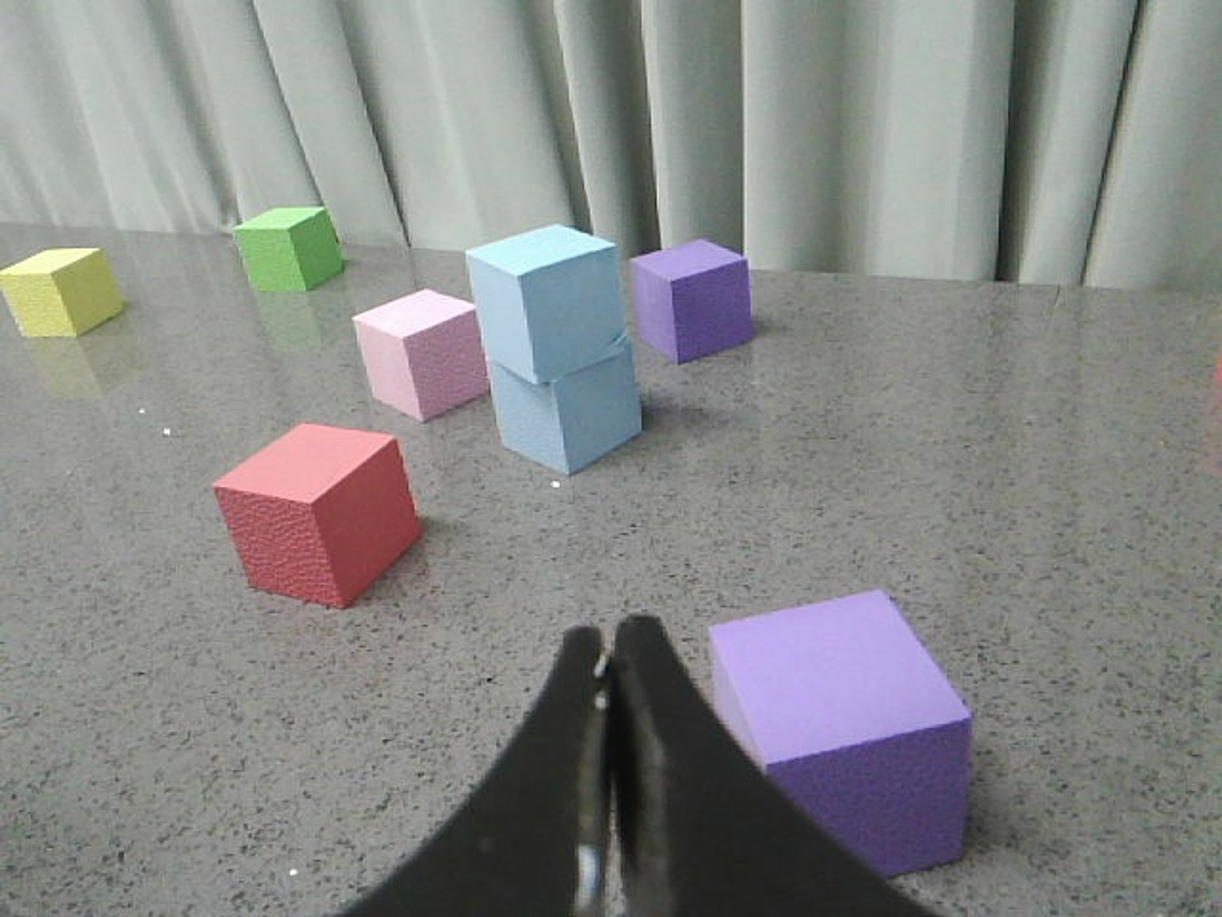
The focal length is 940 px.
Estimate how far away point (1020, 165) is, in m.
0.679
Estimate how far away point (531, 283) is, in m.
0.468
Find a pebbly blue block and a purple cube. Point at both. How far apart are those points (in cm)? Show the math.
Pebbly blue block: pixel (545, 285), depth ≈ 47.3 cm
Purple cube: pixel (829, 692), depth ≈ 28.1 cm
Difference across the image ≈ 18.1 cm
Depth difference = 47.3 − 28.1 = 19.2 cm
Distance = √(difference across the image² + depth difference²) = √(18.1² + 19.2²) = 26.4 cm
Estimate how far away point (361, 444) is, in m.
0.458
